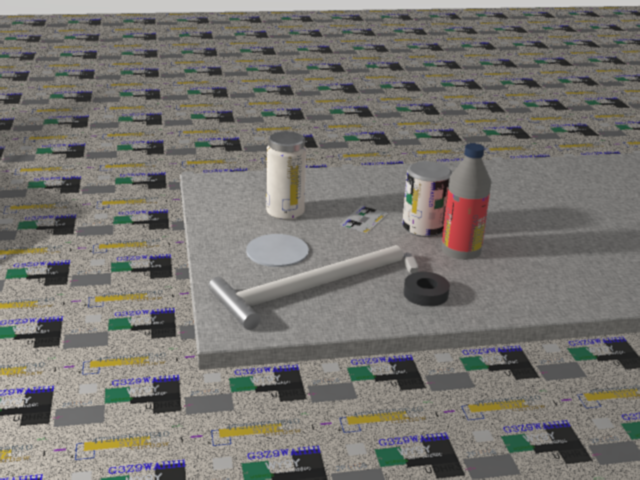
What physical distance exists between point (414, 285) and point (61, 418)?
1.278 meters

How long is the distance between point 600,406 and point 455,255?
1145mm

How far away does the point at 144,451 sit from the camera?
2.116 meters

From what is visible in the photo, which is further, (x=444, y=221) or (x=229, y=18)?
(x=229, y=18)

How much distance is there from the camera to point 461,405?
7.563 feet

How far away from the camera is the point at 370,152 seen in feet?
12.285

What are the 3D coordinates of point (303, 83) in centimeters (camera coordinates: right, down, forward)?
(-8.5, -81.0, 449.1)

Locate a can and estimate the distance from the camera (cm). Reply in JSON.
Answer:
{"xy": [426, 198], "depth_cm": 142.0}

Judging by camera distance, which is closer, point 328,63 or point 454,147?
point 454,147

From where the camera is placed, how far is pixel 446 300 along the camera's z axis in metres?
1.289

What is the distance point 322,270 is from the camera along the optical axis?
1306 millimetres

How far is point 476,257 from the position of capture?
4.609 feet

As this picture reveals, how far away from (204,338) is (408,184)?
1.482 feet

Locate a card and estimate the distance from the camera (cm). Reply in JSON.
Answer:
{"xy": [364, 219], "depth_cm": 150.6}

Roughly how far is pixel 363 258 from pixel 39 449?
1.176m

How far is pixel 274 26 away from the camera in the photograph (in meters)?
5.396

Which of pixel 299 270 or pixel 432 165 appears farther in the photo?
pixel 432 165

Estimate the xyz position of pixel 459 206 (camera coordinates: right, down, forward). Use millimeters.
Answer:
(218, -52, 1357)

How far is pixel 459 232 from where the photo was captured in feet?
4.516
